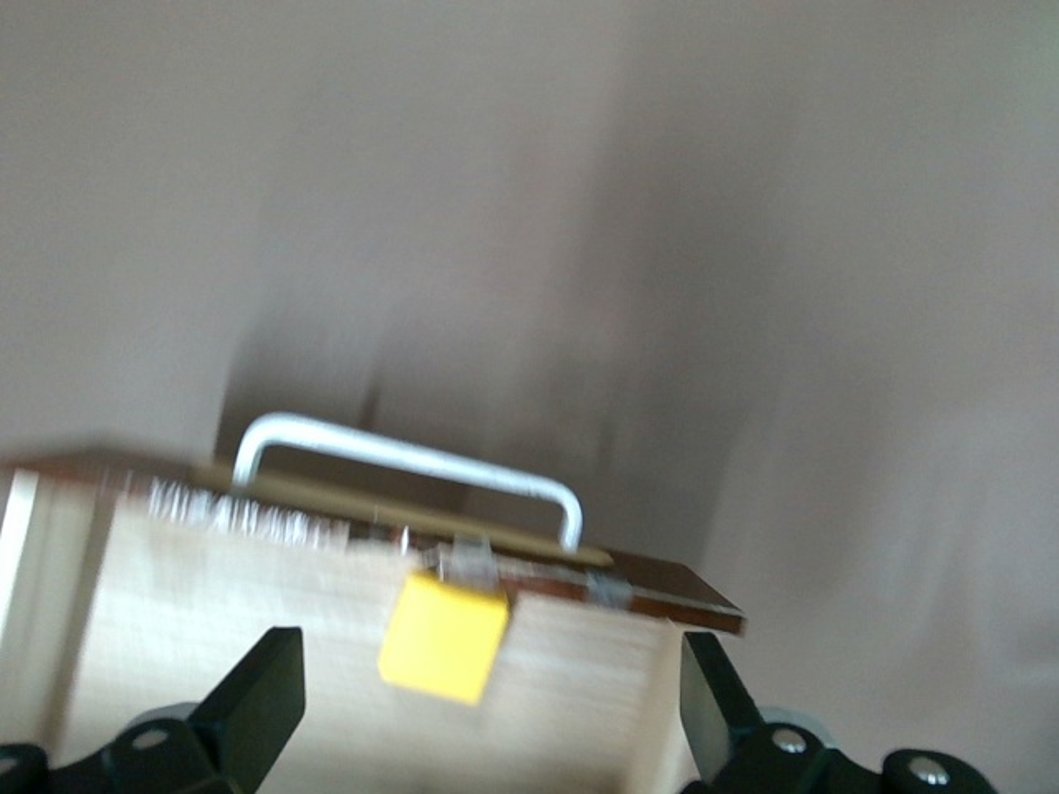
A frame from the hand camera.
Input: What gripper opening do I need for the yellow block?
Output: approximately 5.2 cm
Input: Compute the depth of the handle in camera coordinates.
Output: approximately 31.6 cm
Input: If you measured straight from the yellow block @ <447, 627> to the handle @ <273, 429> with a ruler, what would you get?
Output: approximately 12.9 cm
